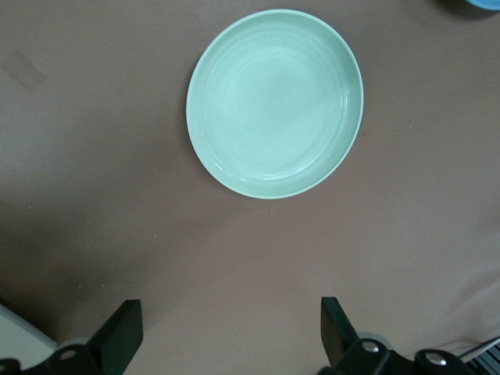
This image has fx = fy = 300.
[request] In gripper-forward terms, how far away is the pale green plate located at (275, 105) from the tips? Report lengths in cm. Round it.
[reply] 19 cm
[request] What's the left-right and up-down distance between where the gripper is pointing and the pale green plate? Report lengths in cm. Round it.
[reply] Right: 4 cm and up: 14 cm
